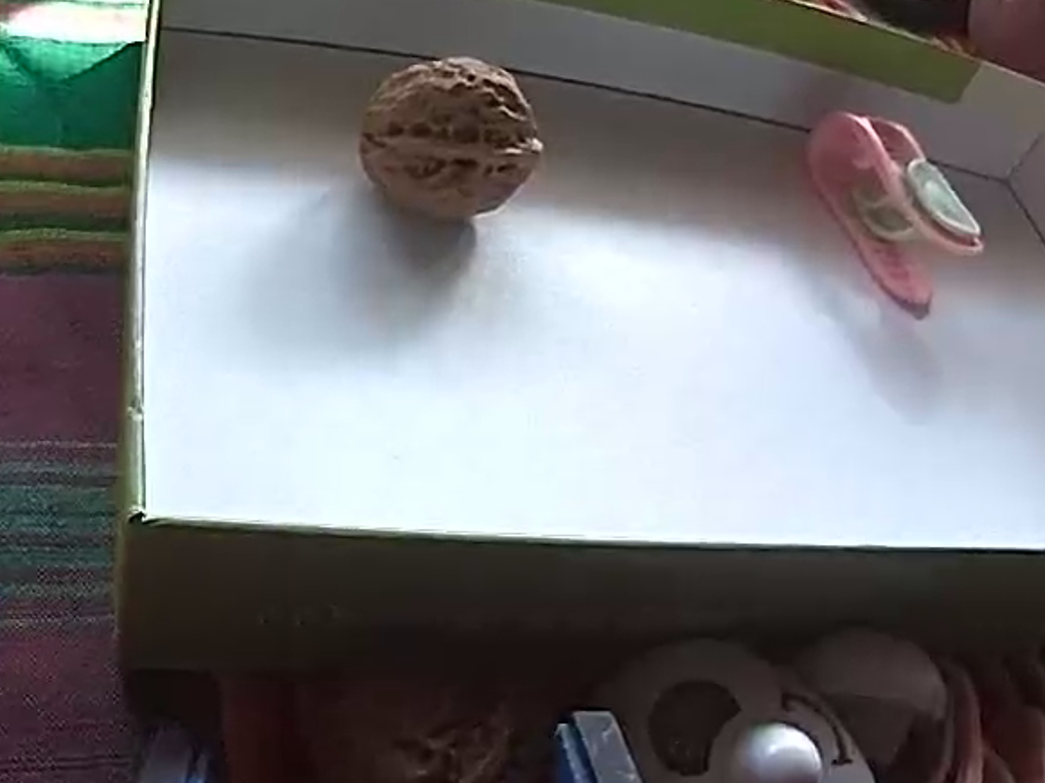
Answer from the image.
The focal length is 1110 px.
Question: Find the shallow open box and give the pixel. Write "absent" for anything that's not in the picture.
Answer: (745, 566)

